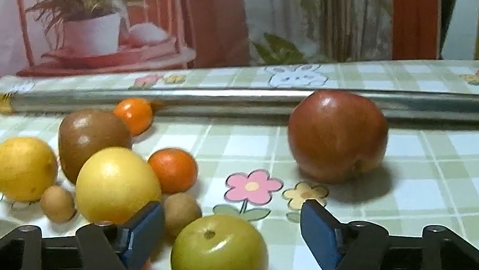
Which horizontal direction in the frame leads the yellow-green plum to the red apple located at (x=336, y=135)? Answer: right
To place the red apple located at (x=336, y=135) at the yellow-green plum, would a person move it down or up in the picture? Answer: down
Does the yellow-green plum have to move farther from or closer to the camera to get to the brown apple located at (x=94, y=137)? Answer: farther
